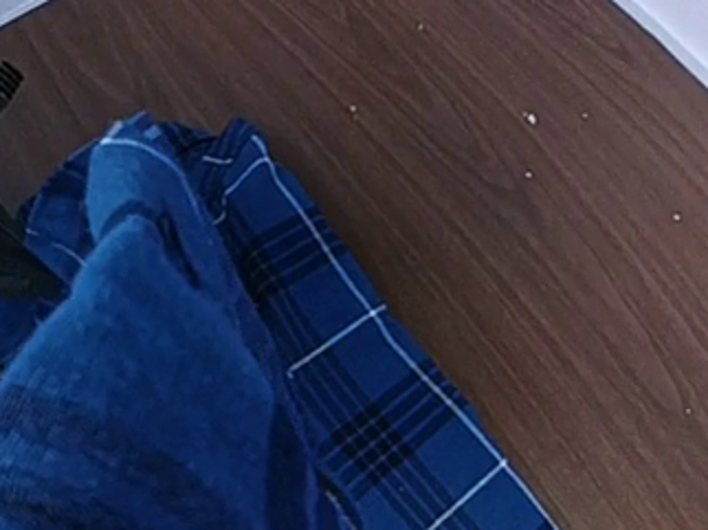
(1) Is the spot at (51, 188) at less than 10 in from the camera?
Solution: no
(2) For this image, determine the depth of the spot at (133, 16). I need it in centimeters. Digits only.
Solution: 61.8
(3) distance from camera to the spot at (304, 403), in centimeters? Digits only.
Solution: 43.7
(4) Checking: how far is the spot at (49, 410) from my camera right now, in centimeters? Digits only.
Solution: 7.2
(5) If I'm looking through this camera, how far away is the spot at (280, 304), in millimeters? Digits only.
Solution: 460
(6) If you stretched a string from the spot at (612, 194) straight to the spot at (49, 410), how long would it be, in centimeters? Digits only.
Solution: 53.6
